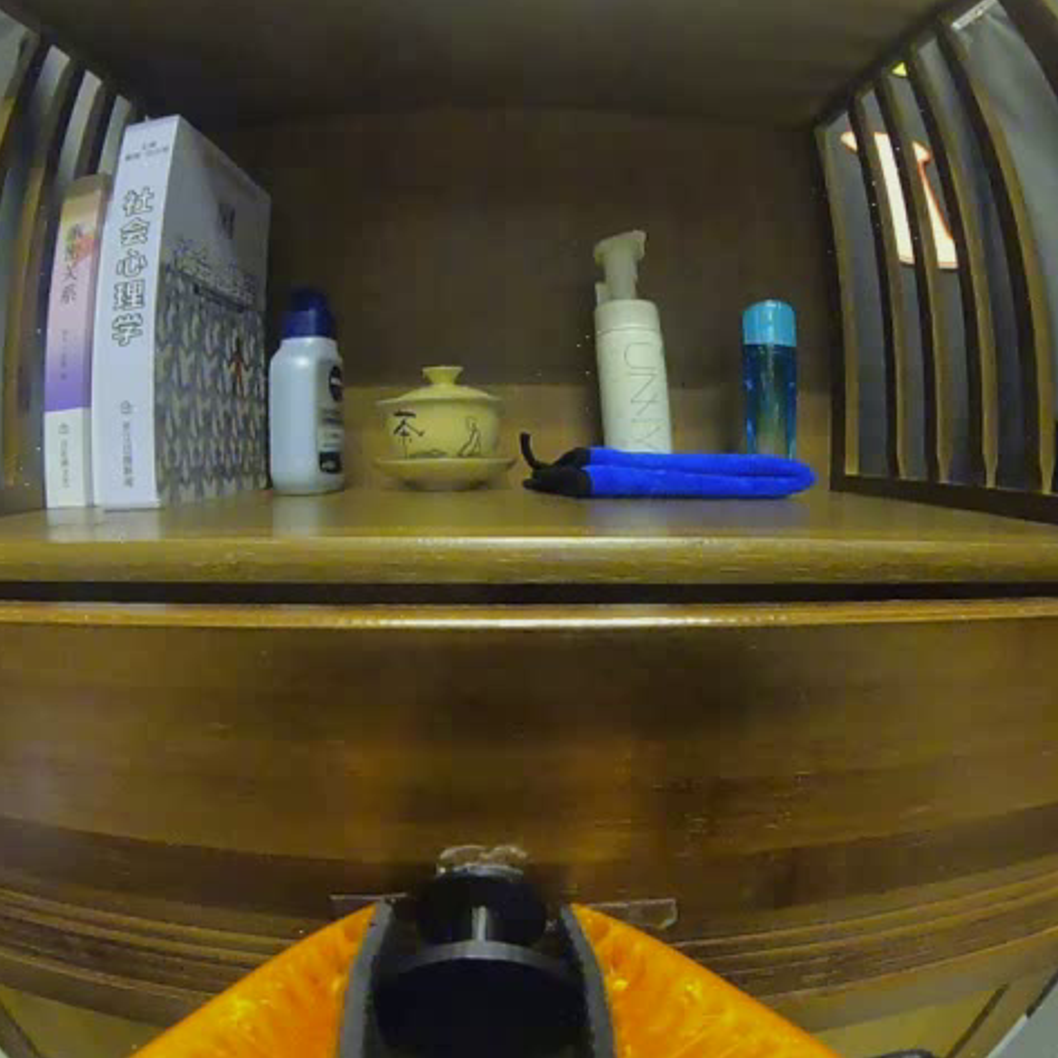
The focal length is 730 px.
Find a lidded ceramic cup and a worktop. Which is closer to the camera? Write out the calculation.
Lidded ceramic cup: at (444, 426), depth ≈ 40.0 cm
Worktop: at (497, 544), depth ≈ 18.6 cm
Depths: 18.6 < 40.0
Closer: worktop
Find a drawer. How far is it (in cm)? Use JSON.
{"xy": [497, 759], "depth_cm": 13.8}
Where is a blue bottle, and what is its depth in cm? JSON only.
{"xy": [770, 372], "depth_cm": 40.6}
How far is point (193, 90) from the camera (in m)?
0.38
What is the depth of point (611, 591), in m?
0.19
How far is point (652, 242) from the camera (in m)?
0.48
